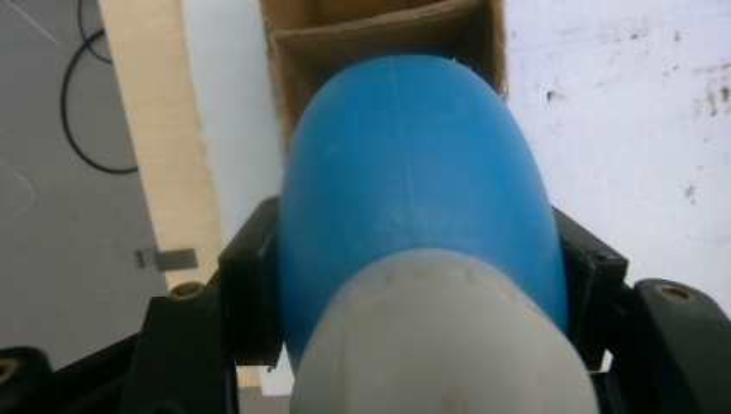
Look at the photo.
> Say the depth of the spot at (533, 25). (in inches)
11.7
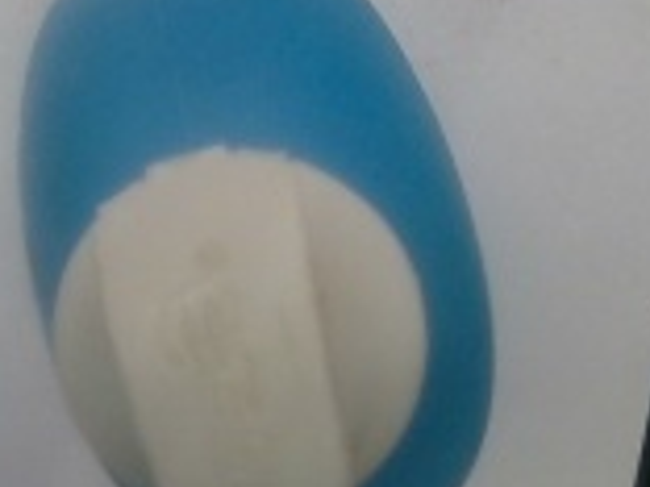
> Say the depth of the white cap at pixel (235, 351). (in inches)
2.7
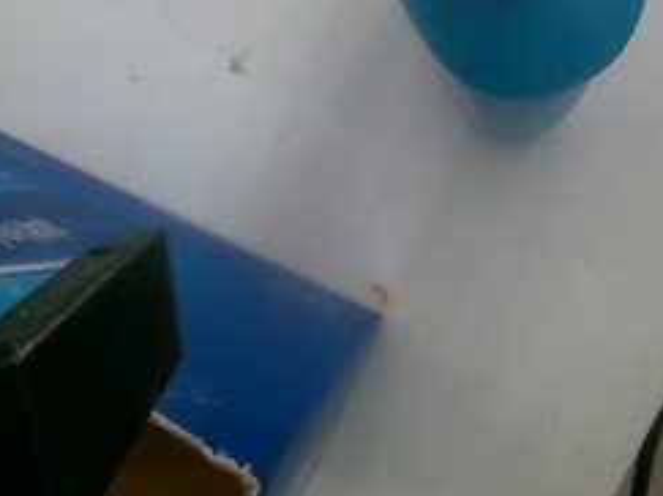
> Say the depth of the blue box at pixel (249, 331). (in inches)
8.7
